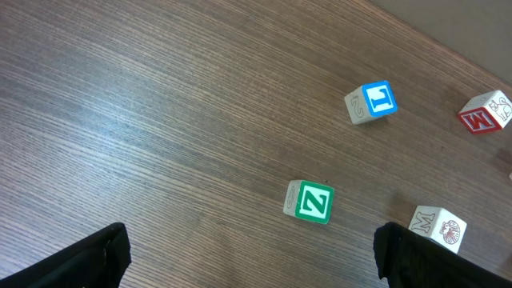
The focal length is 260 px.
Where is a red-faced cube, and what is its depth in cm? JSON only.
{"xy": [484, 115], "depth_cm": 26.7}
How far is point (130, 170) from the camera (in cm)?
21.6
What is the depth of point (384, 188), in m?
0.26
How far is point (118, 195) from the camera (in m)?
0.21
